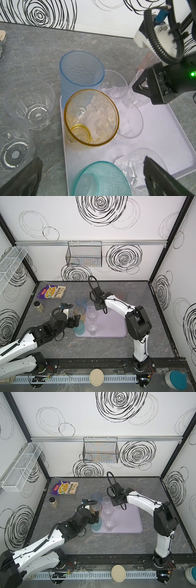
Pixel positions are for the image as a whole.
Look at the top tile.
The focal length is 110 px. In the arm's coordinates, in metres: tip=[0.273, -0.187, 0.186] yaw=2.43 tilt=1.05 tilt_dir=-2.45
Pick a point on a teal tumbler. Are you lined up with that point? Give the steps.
Teal tumbler: pixel (100, 180)
Going straight down, the gripper lands at: (70, 167)
Gap right in the picture ≈ 0.030 m
Gap up in the picture ≈ -0.016 m
Picture right, in the arm's axes = (cos(yaw), sin(yaw)) = (cos(2.43), sin(2.43)) = (-0.757, 0.653)
Picture up, in the arm's axes = (-sin(yaw), cos(yaw)) = (-0.653, -0.757)
Move = gap right * picture right + gap up * picture up = 0.030 * (-0.757, 0.653) + (-0.016) * (-0.653, -0.757) = (-0.012, 0.032) m
New position = tip + move = (0.273, -0.187) + (-0.012, 0.032) = (0.261, -0.155) m
Length of the move = sqrt((-0.012)^2 + 0.032^2) = 0.034 m
Lined up (within 0.02 m)? 0.034 >= 0.02, so no
